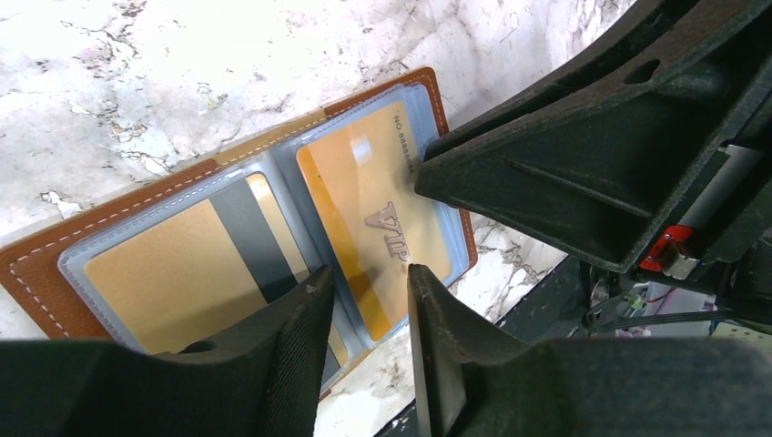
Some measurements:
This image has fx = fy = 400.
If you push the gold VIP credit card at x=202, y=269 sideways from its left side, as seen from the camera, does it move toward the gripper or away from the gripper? toward the gripper
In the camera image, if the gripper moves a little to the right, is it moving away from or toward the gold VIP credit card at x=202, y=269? away from
